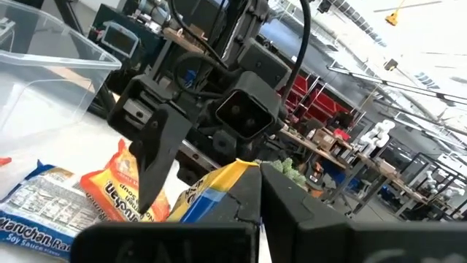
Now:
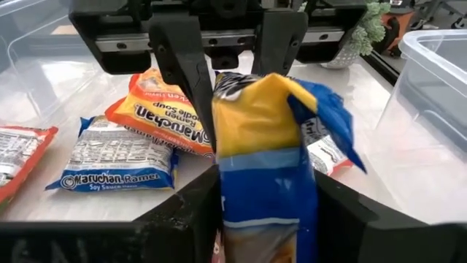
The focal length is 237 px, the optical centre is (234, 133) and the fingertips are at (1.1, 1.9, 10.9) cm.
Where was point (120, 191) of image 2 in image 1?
[36, 253]
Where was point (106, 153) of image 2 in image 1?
[50, 209]
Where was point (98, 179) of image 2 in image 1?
[25, 232]
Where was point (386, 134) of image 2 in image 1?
out of view
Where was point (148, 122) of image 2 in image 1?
[110, 199]
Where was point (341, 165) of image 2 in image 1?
out of view
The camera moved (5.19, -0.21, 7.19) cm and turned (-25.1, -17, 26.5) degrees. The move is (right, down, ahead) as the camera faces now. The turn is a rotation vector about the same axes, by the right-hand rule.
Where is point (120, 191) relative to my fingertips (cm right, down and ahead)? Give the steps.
Same point in image 1: (36, 253)
Lens distortion: small
With the camera's turn undone = (36, 253) rotated by (25.1, 17, -26.5) degrees = (183, 176)
Parallax in x = 183 - 120 = 63 px
Pixels from centre = 183 - 234 = -51 px
Depth = (focal length × move right - pixels from centre × move ahead) / parallax = (237 × 5.19 - (-51) × 7.19) / 63 = (1230.03 - (-366.69)) / 63 = 1596.72 / 63 = 25.3 cm
Right of the camera ≈ -12.4 cm
Down from the camera ≈ 6.3 cm
Offset = (right, down, depth) - fingertips = (-12.4, 6.3, 25.3) - (1.1, 1.9, 10.9) = (-13.5, 4.4, 14.4) cm
Between the fingers? no
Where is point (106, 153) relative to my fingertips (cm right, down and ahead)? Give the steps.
Same point in image 1: (50, 209)
Lens distortion: small
With the camera's turn undone = (50, 209) rotated by (25.1, 17, -26.5) degrees = (172, 146)
Parallax in x = 172 - 106 = 66 px
Pixels from centre = 172 - 234 = -62 px
Depth = (focal length × move right - pixels from centre × move ahead) / parallax = (237 × 5.19 - (-62) × 7.19) / 66 = (1230.03 - (-445.78)) / 66 = 1675.81 / 66 = 25.4 cm
Right of the camera = (x - centre x) × depth / focal length = (106 - 234) × 25.4 / 237 = -13.7 cm
Down from the camera = (y - centre y) × depth / focal length = (153 - 133) × 25.4 / 237 = 2.1 cm
Offset = (right, down, depth) - fingertips = (-13.7, 2.1, 25.4) - (1.1, 1.9, 10.9) = (-14.8, 0.2, 14.5) cm
Between the fingers? no
